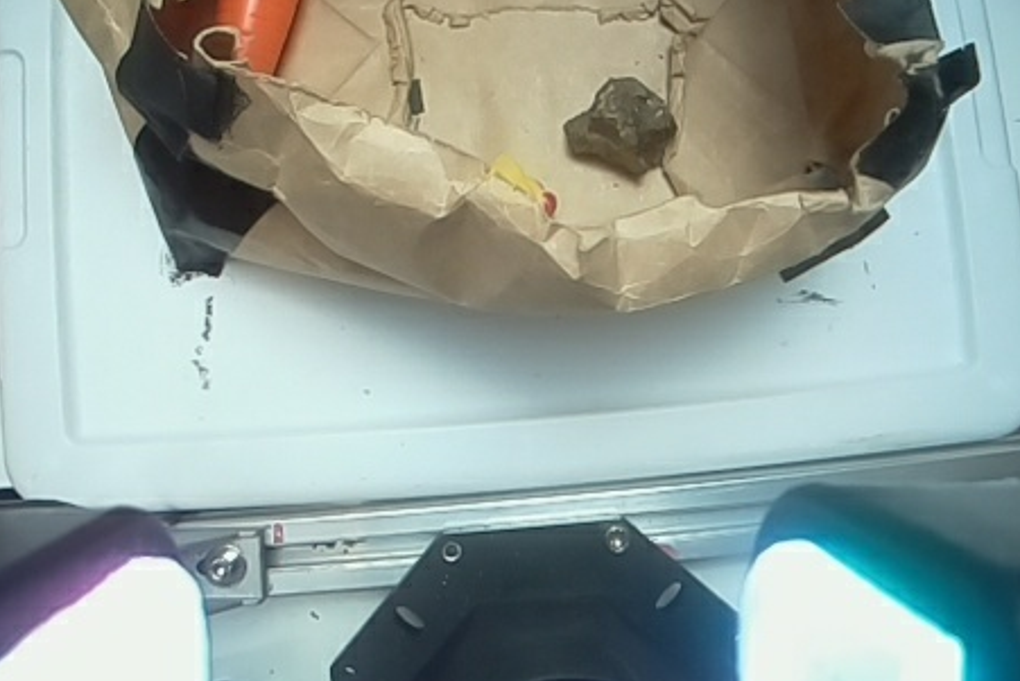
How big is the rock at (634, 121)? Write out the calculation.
Real size ≈ 3.4 cm
Edge pixels: (597, 161), (659, 95)
Apparent size = sqrt((659 - 597)^2 + (161 - 95)^2) = 91 px
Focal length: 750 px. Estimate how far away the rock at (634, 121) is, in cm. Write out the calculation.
Distance = focal length * real size / apparent size = 750 * 3.4 / 91 = 28.0 cm
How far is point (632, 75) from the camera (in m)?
0.298
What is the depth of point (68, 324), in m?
0.299
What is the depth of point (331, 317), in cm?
29.7
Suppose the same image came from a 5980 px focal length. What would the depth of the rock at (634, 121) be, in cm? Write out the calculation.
Distance = focal length * real size / apparent size = 5980 * 3.4 / 91 = 223.4 cm
